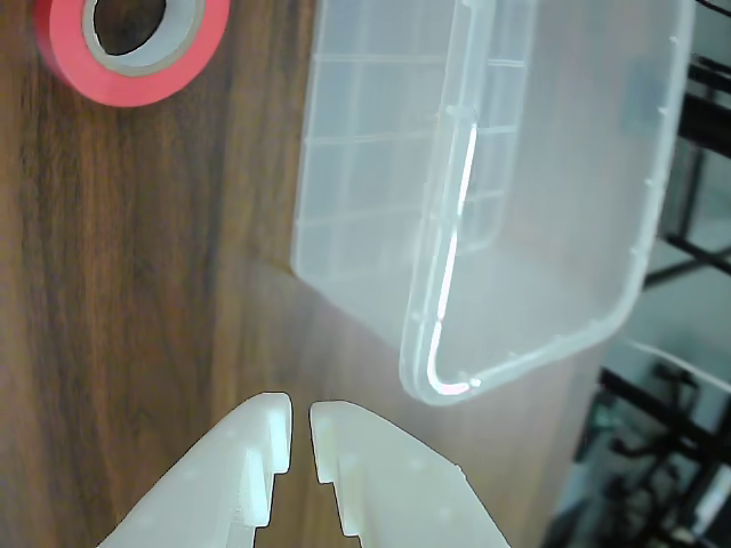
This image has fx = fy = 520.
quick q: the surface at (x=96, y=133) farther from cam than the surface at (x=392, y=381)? no
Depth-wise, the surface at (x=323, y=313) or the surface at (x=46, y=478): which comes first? the surface at (x=46, y=478)
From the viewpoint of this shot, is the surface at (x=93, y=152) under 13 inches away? yes
